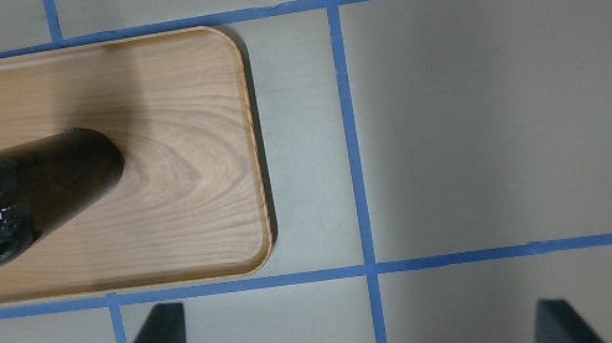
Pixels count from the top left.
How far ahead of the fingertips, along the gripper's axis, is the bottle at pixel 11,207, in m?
0.193 metres.
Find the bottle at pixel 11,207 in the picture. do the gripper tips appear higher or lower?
The gripper tips are lower in the picture.
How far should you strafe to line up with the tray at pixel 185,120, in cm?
My estimate is 12.7 centimetres to the left.
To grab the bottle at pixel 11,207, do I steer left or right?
I'd say left.
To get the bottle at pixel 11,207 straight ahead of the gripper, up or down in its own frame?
It's down in the gripper's frame.
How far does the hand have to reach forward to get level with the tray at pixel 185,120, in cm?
It's 34.7 centimetres.
